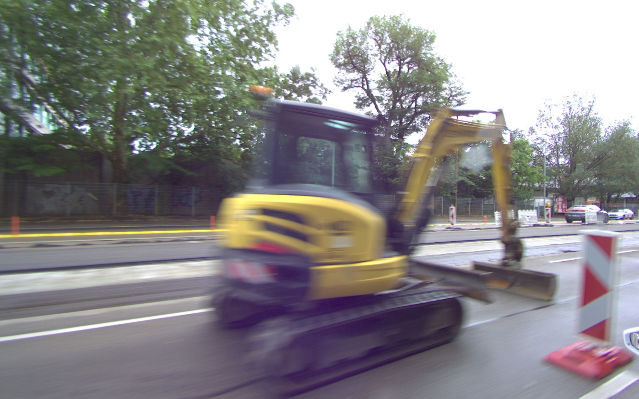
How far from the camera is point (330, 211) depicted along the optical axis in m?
2.92

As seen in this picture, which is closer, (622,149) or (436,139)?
(436,139)

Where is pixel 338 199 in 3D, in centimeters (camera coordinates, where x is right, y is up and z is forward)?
(15, 2, 297)

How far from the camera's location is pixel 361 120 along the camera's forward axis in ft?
12.2

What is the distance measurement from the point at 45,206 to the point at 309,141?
2777 centimetres

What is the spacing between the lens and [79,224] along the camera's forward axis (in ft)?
59.4

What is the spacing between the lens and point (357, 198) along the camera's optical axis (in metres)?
3.53

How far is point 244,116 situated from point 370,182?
1567mm

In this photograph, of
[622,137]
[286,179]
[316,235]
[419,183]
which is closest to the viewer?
[316,235]

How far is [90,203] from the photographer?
79.5 feet

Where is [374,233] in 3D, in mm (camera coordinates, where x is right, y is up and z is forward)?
(504, -290, 3137)

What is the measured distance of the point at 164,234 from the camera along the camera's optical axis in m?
12.6

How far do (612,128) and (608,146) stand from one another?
144 inches

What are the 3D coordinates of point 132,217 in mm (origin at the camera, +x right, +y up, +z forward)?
(-13035, -1033, 22510)

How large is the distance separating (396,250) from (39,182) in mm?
28124

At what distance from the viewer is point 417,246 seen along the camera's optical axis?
4.20 meters

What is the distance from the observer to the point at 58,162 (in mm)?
20699

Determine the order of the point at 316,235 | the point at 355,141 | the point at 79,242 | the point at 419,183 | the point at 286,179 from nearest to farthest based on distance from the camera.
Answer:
the point at 316,235
the point at 286,179
the point at 355,141
the point at 419,183
the point at 79,242

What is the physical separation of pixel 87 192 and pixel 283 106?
87.9 feet

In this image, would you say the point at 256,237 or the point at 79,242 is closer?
the point at 256,237

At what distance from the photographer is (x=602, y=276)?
3.22 metres

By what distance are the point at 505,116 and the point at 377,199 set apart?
3385mm

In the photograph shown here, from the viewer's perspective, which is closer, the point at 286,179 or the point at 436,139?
the point at 286,179
